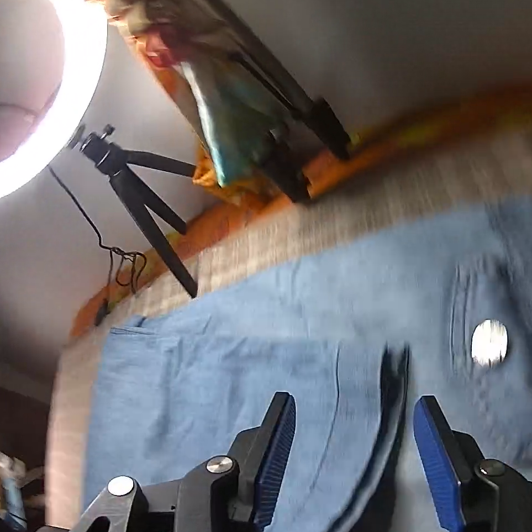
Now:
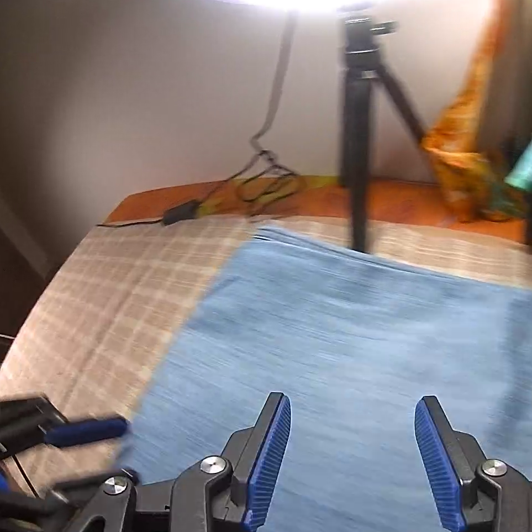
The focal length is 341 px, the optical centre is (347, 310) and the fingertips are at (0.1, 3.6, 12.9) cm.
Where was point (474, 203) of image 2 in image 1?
[254, 193]
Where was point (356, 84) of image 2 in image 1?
[115, 182]
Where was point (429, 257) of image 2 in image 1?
[231, 263]
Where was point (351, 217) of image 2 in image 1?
[169, 268]
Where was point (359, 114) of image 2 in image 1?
[129, 200]
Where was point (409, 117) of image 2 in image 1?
[175, 168]
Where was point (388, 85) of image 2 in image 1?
[140, 162]
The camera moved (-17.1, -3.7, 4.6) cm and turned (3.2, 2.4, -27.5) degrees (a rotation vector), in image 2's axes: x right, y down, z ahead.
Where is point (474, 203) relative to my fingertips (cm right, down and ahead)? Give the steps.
Same point in image 1: (254, 193)
Lens distortion: too large to triangulate
Depth by eye ≈ 29.8 cm
Right of the camera ≈ 12.1 cm
Down from the camera ≈ -10.3 cm
From the fingertips = (right, down, depth) − fingertips = (12.1, -10.3, 29.8) − (0.1, 3.6, 12.9) = (12.0, -13.9, 16.9) cm
Is that point where the fingertips would close? no
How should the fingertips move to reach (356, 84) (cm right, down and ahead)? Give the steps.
Same point in image 1: (115, 182)
Lens distortion: too large to triangulate
Depth by eye ≈ 22.1 cm
Right of the camera ≈ 0.6 cm
Down from the camera ≈ -17.5 cm
From the fingertips = (right, down, depth) − fingertips = (0.6, -17.5, 22.1) − (0.1, 3.6, 12.9) = (0.5, -21.1, 9.2) cm
Is that point where the fingertips would close? no
